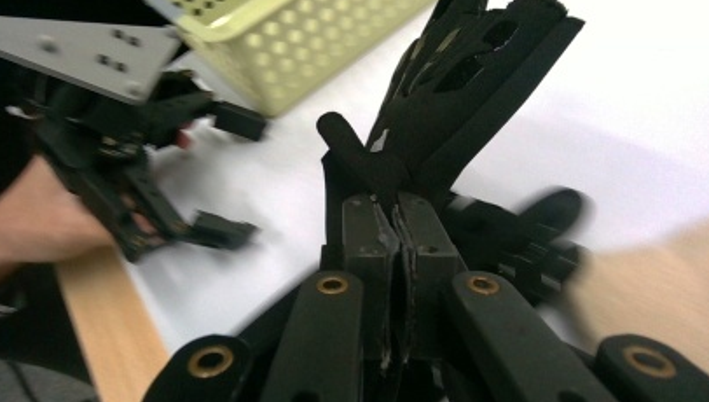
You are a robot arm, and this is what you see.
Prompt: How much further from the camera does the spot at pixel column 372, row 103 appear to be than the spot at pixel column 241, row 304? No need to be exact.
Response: 67 millimetres

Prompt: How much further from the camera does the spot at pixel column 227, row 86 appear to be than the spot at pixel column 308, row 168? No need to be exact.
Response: 71 millimetres

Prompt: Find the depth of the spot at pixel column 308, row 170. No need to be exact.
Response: 276 millimetres

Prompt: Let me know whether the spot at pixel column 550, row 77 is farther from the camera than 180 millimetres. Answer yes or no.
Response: yes

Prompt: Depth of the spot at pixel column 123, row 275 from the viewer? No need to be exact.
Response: 277 millimetres

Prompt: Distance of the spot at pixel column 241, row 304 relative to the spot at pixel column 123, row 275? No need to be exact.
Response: 113 millimetres

